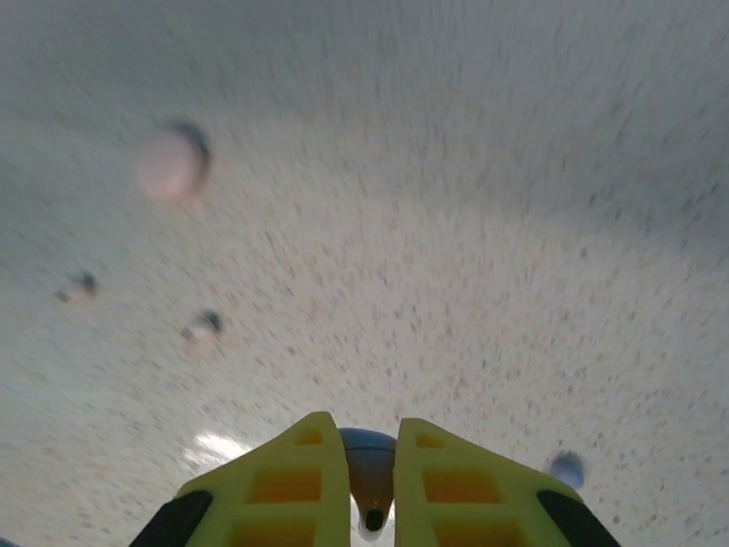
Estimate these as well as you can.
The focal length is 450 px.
**Question:** Quick one: in the image, is the round pink case near (172, 163) right of the small earbud or left of it?
**Answer:** Left

**Question:** Looking at this image, is the round pink case near (172, 163) too wide for a gripper whose fingers open to 8cm?
**Answer:** No

**Question:** Measured from the camera, is the small earbud closer or farther than the round pink case near (172, 163)?
**Answer:** Closer

**Question:** Relative to the photo, should the small earbud be pushed down or up so it arrives at the round pink case near (172, 163)?
**Answer:** Up

